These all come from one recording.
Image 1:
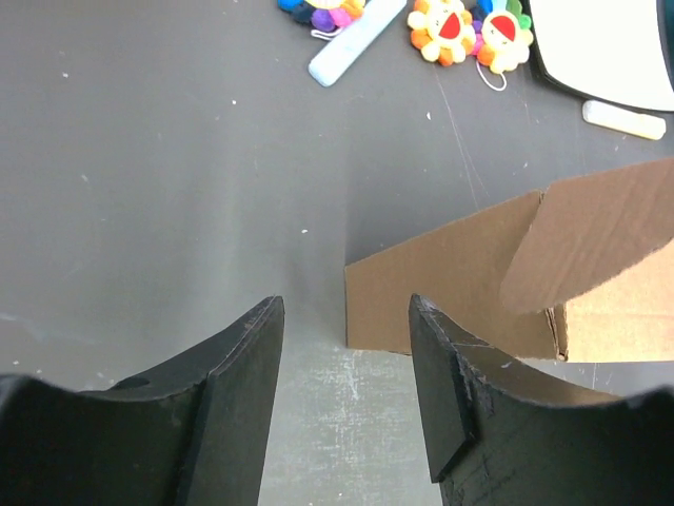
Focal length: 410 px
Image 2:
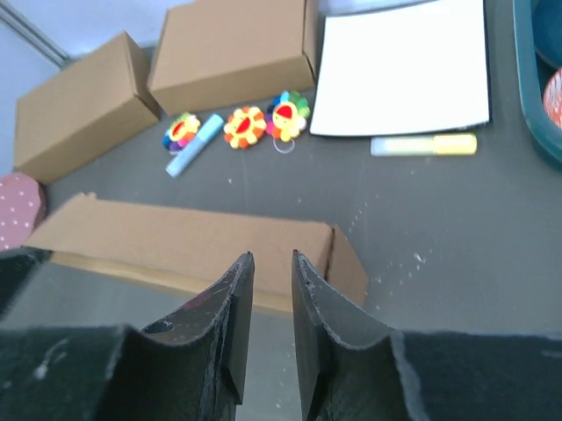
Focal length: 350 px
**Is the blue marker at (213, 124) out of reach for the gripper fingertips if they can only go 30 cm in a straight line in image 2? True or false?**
true

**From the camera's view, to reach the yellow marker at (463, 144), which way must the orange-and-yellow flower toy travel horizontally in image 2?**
right

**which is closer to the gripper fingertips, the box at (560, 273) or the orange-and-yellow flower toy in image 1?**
the box

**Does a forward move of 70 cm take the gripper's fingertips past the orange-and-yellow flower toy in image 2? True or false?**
true

